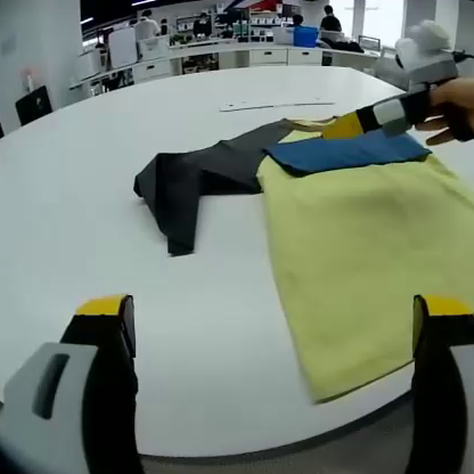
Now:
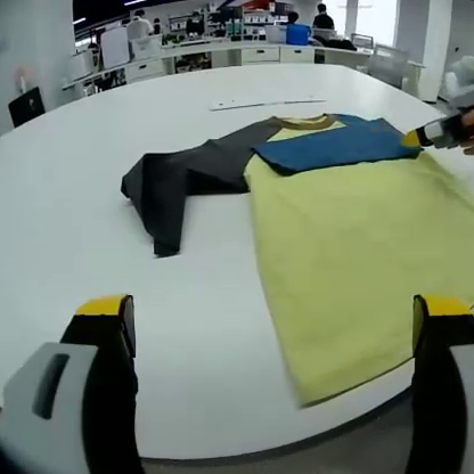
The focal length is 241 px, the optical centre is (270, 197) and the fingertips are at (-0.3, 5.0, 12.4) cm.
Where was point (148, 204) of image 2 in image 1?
[162, 203]
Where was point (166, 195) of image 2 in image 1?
[180, 195]
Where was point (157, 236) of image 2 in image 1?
[171, 235]
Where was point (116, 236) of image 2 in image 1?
[128, 235]
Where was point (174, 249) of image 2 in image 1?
[188, 248]
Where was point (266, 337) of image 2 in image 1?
[279, 336]
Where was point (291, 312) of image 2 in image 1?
[304, 311]
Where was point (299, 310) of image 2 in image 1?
[311, 309]
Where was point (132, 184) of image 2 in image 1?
[145, 183]
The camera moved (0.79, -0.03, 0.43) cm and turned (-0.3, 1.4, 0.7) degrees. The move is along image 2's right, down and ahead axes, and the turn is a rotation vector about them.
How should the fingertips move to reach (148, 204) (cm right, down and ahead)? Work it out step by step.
In image 1: (162, 203)
Lens distortion: too large to triangulate
Estimated depth ≈ 23.8 cm
Right of the camera ≈ -13.3 cm
Down from the camera ≈ 0.7 cm
From the fingertips = (right, down, depth) - fingertips = (-13.3, 0.7, 23.8) - (-0.3, 5.0, 12.4) = (-13.0, -4.3, 11.4) cm
Between the fingers? no
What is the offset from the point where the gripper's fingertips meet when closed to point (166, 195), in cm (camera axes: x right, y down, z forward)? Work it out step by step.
In image 1: (180, 195)
Lens distortion: small
With the camera's turn undone = (180, 195) rotated by (0.3, -1.4, -0.7) degrees = (173, 195)
Disparity in x = 173 - 166 = 7 px, too small to triangulate
Estimated depth ≈ 25.1 cm
Right of the camera ≈ -11.6 cm
Down from the camera ≈ -0.3 cm
From the fingertips = (right, down, depth) - fingertips = (-11.6, -0.3, 25.1) - (-0.3, 5.0, 12.4) = (-11.3, -5.3, 12.7) cm
Between the fingers? no
